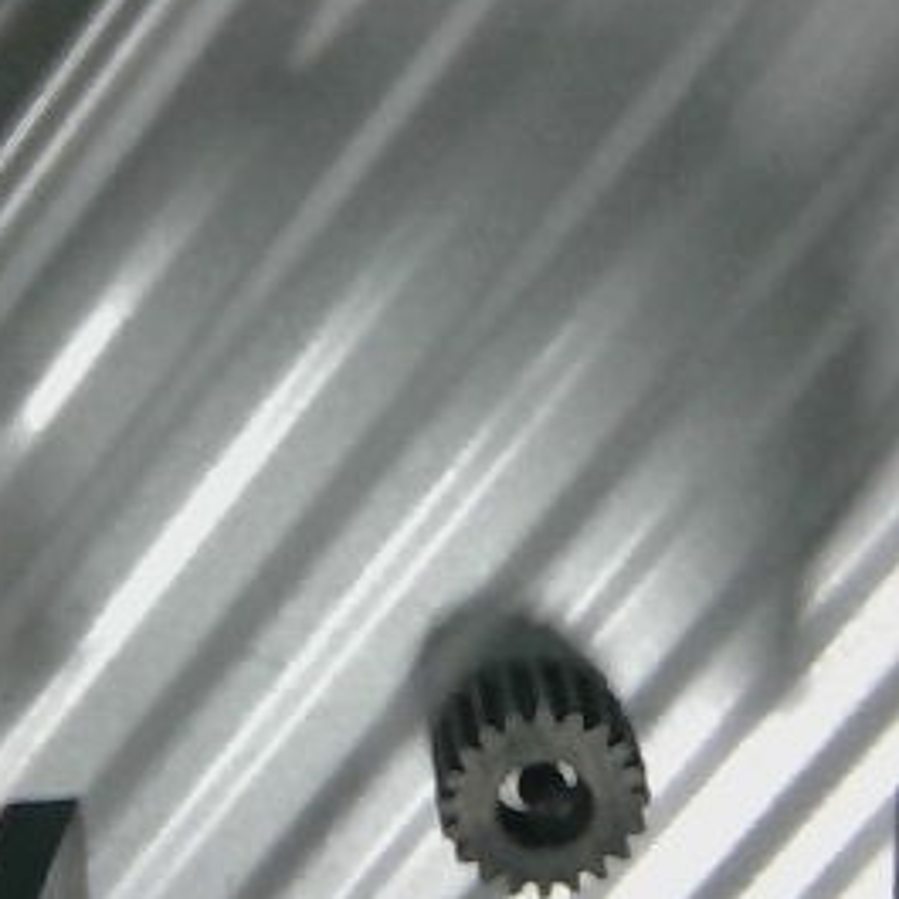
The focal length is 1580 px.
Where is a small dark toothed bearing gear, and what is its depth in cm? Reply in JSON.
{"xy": [537, 754], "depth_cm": 15.7}
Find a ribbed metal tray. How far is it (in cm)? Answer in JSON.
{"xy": [656, 62], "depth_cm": 15.6}
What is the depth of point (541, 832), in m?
0.16
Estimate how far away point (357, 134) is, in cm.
15.7
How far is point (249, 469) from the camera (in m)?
0.16
